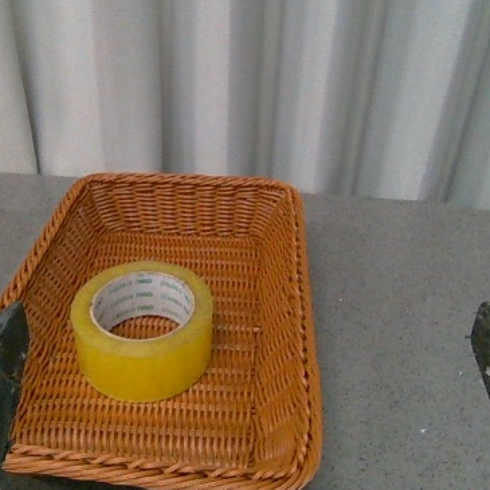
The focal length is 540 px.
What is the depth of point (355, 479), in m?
0.36
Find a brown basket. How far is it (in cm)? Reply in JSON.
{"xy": [240, 436], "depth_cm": 37.7}
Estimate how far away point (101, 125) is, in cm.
68.3
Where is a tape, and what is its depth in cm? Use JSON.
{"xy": [155, 369], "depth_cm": 38.3}
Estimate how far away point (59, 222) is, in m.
0.52
